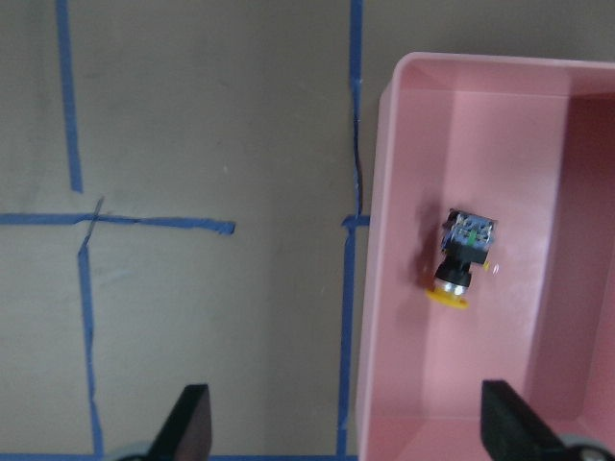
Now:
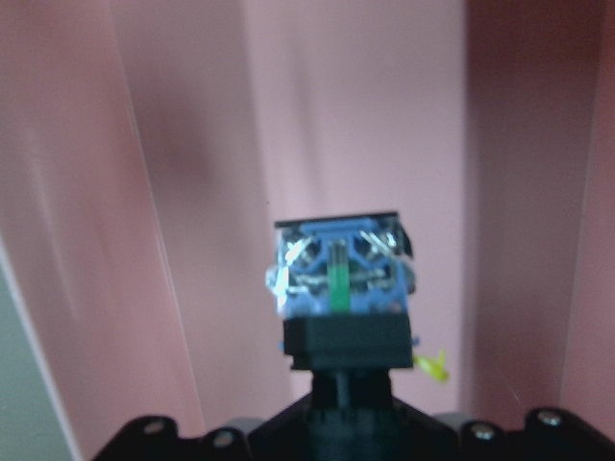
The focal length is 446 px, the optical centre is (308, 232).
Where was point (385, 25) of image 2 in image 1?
[521, 137]
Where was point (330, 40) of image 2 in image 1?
[491, 141]
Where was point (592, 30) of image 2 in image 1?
out of view
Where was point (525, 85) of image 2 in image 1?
[588, 178]
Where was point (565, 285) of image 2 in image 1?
[598, 294]
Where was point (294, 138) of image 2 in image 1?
[462, 189]
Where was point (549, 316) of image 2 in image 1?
[587, 313]
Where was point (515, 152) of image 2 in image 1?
[579, 213]
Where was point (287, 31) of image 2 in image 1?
[471, 133]
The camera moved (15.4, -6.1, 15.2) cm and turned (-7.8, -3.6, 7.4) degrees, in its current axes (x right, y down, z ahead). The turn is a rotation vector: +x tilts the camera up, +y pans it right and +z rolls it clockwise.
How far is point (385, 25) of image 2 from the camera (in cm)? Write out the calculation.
In image 1: (521, 137)
Lens distortion: small
Without the rotation = (521, 137) rotated by (7.8, 3.6, -7.4) degrees = (548, 36)
Shift in x = 548 − 385 = 163 px
Pixels from centre = 548 − 308 = 240 px
Depth = (focal length × move right − pixels from centre × move ahead) / shift = (446 × 15.4 − 240 × 15.2) / 163 = (6868.4 − 3648) / 163 = 3220.4 / 163 = 19.8 cm
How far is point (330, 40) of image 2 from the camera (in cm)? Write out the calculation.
In image 1: (491, 141)
Lens distortion: small
Without the rotation = (491, 141) rotated by (7.8, 3.6, -7.4) degrees = (515, 45)
Shift in x = 515 − 330 = 185 px
Pixels from centre = 515 − 308 = 207 px
Depth = (focal length × move right − pixels from centre × move ahead) / shift = (446 × 15.4 − 207 × 15.2) / 185 = (6868.4 − 3146.4) / 185 = 3722 / 185 = 20.1 cm
